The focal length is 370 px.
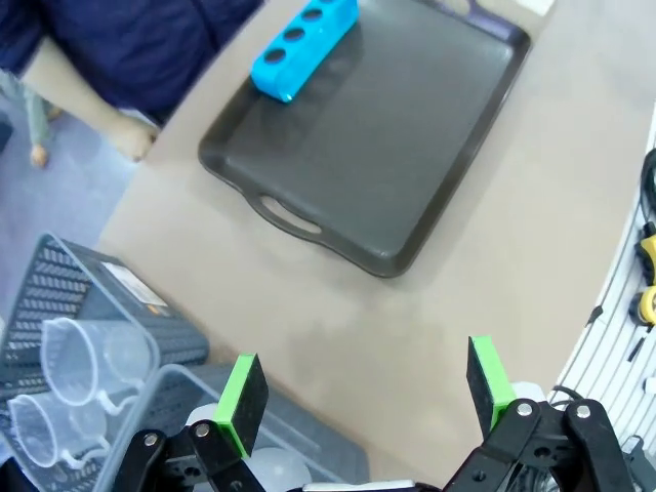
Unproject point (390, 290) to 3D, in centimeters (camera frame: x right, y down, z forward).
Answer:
(6.5, 4.2, 40.0)

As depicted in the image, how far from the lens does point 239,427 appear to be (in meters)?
0.107

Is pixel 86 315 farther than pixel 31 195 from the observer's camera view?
No

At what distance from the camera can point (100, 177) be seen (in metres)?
1.589

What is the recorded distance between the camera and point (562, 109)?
400 millimetres

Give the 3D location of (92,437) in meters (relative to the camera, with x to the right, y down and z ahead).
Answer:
(-0.315, 0.246, 0.379)

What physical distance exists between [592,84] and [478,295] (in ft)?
1.166

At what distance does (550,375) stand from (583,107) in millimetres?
352

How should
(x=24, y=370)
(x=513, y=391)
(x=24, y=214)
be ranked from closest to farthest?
1. (x=513, y=391)
2. (x=24, y=370)
3. (x=24, y=214)

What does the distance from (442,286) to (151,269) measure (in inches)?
14.08

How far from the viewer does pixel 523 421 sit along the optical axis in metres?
0.084

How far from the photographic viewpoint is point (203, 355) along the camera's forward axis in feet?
1.318

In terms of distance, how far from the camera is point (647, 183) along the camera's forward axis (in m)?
0.470

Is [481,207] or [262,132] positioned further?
[262,132]

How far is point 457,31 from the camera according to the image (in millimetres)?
429

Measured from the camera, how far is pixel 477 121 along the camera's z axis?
406 mm

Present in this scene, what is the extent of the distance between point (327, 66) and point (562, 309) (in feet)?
1.366

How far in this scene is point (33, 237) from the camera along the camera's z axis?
1.609 meters

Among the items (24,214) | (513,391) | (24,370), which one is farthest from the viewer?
(24,214)

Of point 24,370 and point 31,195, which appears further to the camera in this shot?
point 31,195

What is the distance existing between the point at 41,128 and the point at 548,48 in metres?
2.259

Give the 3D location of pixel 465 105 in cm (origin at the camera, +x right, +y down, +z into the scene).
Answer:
(16.6, -18.0, 41.3)

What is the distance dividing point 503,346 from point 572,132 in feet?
0.943
